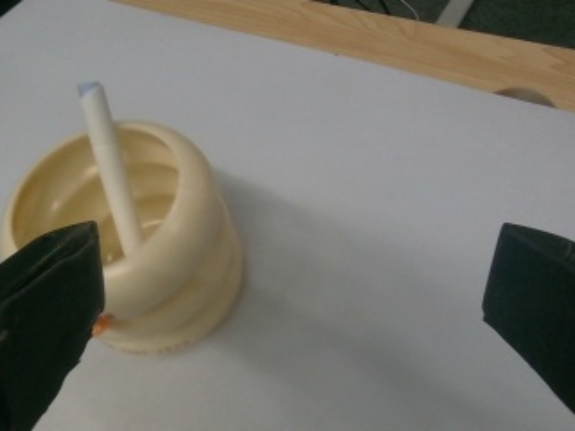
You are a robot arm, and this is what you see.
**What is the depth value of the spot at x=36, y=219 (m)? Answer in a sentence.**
Seen from the camera, the spot at x=36, y=219 lies at a depth of 0.176 m.

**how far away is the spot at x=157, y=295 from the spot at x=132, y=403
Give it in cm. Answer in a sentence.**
The spot at x=157, y=295 lies at a distance from the spot at x=132, y=403 of about 9.7 cm.

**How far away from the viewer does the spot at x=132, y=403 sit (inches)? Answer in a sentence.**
Seen from the camera, the spot at x=132, y=403 lies at a depth of 8.3 in.

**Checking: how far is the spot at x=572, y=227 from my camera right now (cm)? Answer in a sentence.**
The spot at x=572, y=227 lies at roughly 24.9 cm from the camera.

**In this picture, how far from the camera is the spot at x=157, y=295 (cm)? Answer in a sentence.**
In this image, the depth of the spot at x=157, y=295 is roughly 15.5 cm.

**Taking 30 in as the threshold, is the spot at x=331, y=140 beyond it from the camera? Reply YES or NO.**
NO.

